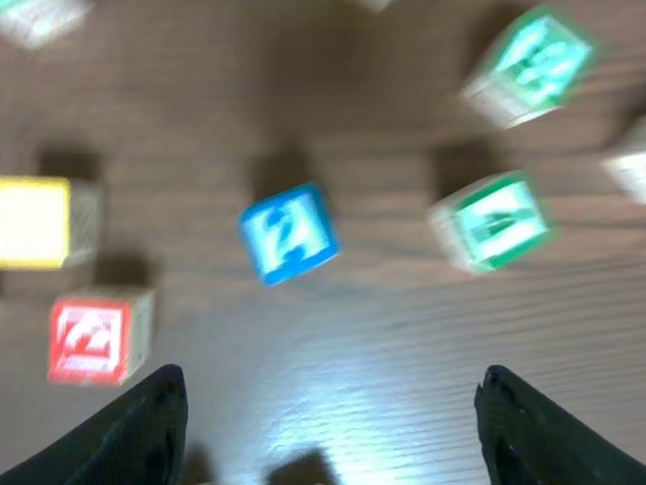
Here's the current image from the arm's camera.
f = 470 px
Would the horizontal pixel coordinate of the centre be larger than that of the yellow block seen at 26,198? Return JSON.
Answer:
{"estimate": "yes"}
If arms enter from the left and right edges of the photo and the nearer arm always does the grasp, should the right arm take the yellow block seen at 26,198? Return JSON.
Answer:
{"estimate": "no"}
